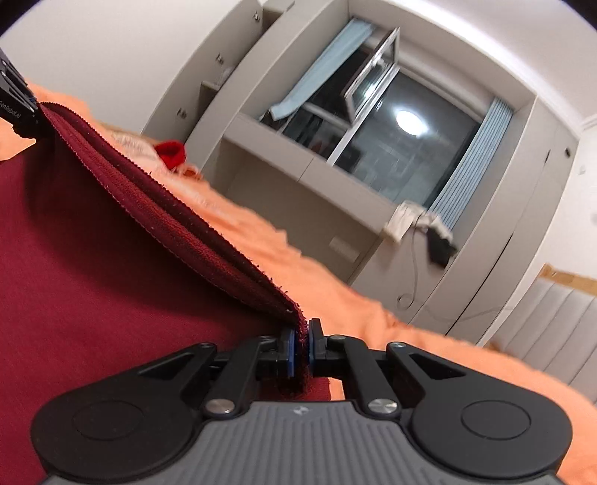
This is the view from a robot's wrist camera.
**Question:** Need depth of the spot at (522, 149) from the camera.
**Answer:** Approximately 1.36 m.

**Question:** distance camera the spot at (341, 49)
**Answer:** Approximately 1.91 m.

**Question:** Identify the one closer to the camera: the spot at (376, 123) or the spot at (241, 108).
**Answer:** The spot at (241, 108).

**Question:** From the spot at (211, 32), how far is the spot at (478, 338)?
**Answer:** Approximately 2.93 m.

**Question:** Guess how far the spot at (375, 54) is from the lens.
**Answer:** Approximately 1.58 m.

